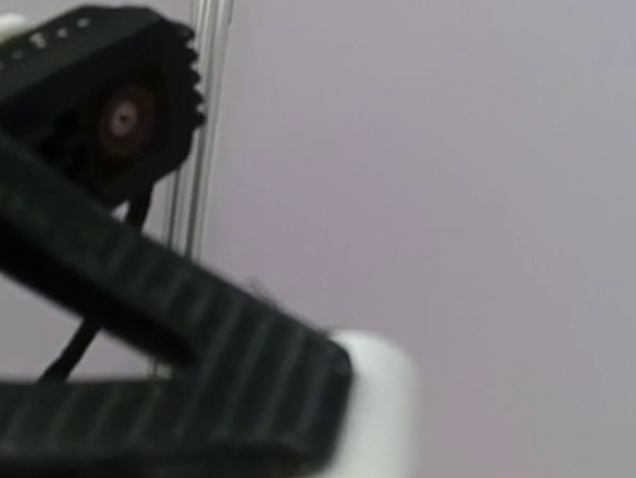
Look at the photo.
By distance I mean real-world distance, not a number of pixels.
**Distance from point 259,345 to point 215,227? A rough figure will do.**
approx. 0.86 metres

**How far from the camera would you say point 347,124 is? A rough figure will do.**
approx. 0.82 metres

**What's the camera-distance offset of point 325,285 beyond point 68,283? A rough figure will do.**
approx. 0.74 metres

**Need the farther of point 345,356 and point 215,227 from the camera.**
point 215,227

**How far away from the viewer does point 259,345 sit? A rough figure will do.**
approx. 0.09 metres

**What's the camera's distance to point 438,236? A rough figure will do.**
approx. 0.75 metres

